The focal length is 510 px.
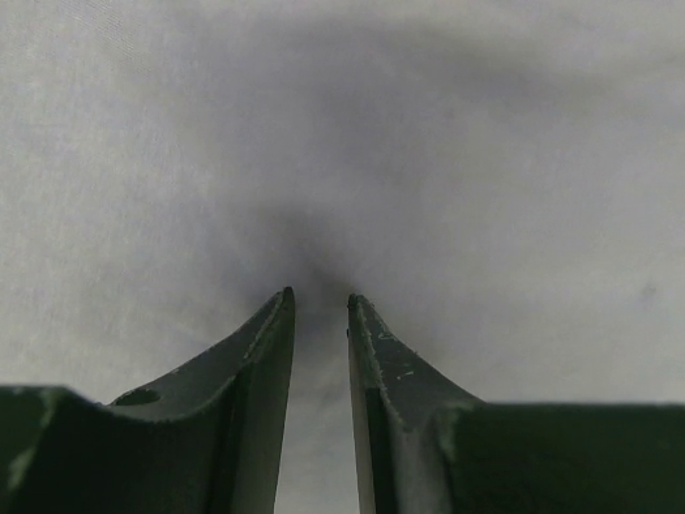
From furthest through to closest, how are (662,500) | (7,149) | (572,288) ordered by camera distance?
(572,288) > (7,149) > (662,500)

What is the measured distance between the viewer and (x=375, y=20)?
0.442ft

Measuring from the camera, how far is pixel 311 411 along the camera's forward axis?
16.7cm

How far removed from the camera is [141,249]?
139 mm

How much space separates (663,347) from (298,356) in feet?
0.466

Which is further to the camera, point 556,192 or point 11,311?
point 556,192

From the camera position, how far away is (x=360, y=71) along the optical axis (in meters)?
0.138

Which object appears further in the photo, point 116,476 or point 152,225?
point 152,225

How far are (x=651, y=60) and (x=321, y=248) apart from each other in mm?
120

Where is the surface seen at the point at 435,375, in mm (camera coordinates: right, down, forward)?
(16, 21, 91)

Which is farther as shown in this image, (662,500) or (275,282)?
(275,282)

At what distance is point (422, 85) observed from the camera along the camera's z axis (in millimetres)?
143

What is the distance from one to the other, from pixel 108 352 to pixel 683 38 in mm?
200

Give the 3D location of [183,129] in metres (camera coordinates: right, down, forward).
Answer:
(-0.041, -0.033, 0.132)

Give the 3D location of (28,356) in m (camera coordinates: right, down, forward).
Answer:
(-0.087, 0.028, 0.140)

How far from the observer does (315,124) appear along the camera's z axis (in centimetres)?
13.9

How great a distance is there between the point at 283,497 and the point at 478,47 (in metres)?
0.157

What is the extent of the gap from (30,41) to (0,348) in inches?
3.18

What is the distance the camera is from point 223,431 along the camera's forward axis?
71mm

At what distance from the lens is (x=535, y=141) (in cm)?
15.7

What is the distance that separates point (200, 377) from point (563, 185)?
13.0 centimetres

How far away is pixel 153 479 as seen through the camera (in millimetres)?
53

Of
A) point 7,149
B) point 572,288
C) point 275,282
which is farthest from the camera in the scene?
point 572,288
